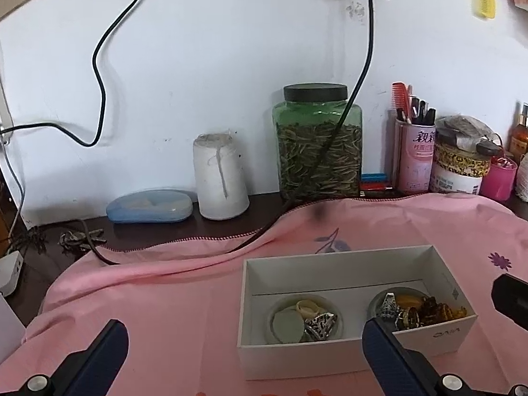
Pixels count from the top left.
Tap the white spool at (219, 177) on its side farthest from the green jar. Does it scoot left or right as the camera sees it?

right

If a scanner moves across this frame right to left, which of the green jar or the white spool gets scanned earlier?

the green jar

